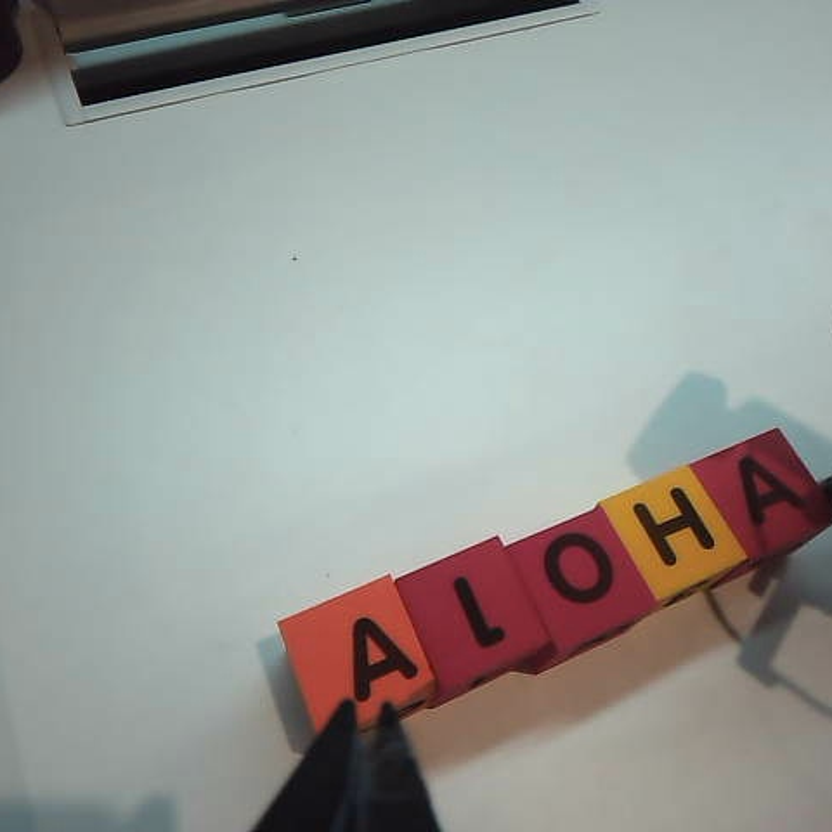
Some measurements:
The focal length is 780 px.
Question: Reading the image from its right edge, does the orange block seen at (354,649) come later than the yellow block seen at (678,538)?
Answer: yes

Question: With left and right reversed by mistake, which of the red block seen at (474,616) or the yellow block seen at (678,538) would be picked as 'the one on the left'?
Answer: the yellow block

